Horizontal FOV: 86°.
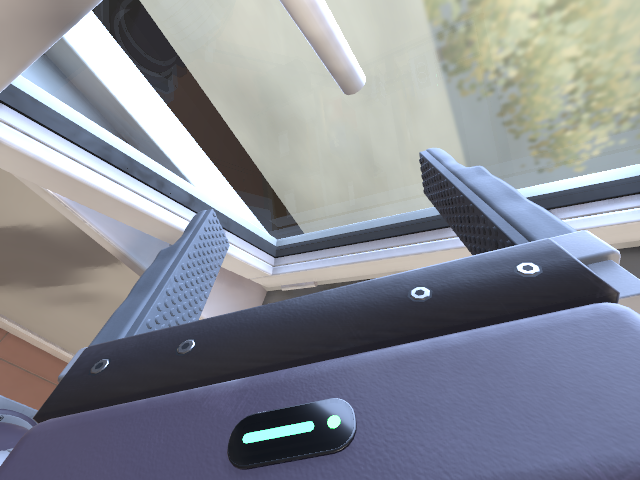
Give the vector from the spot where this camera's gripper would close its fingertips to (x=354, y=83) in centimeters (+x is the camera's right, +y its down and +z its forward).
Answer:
(2.0, -6.4, 0.2)

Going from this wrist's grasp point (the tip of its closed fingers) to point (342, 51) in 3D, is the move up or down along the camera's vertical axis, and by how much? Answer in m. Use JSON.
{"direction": "up", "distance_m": 0.073}

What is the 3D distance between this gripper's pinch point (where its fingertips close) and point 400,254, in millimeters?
372

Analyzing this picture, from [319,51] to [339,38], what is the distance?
1.1 centimetres

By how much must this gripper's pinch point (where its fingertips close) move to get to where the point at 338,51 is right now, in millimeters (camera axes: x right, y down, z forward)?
(10, -72, -15)

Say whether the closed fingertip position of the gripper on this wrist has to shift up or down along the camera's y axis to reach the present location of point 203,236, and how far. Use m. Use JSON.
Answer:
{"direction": "down", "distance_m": 0.019}

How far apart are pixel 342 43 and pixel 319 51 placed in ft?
0.039

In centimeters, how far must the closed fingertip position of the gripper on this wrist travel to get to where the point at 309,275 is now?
45.8

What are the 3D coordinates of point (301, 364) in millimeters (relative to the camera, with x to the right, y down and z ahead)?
(-3, 23, 62)

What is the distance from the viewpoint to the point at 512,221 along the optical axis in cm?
9.8

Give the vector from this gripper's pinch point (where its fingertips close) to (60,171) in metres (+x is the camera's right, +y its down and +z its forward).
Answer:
(-0.277, -0.053, 0.183)

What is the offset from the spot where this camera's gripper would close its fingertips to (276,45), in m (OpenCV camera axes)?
(-0.253, -1.115, 1.820)

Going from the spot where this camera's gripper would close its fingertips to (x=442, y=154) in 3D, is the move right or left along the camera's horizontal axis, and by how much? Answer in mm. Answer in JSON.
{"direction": "right", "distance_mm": 58}

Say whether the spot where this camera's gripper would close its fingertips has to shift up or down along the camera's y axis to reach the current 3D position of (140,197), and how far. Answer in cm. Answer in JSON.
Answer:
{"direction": "up", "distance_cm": 3.4}

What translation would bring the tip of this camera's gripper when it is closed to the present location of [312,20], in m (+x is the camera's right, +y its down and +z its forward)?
(-0.003, -0.078, -0.030)

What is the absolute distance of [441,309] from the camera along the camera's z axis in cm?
6.3

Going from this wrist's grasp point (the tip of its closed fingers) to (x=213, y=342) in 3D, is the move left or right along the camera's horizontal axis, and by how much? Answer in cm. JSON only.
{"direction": "left", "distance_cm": 2.2}

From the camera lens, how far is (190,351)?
72mm

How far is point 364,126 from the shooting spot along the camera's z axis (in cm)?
224.9

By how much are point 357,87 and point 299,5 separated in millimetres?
54
